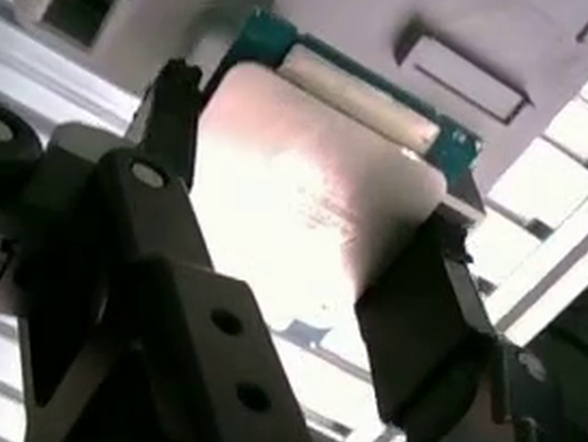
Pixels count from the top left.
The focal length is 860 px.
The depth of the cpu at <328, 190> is 14.3 centimeters.
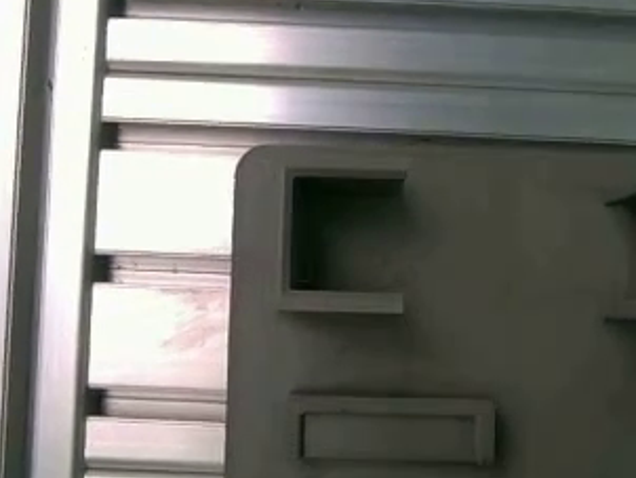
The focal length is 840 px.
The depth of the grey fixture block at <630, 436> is 23.8 centimeters.
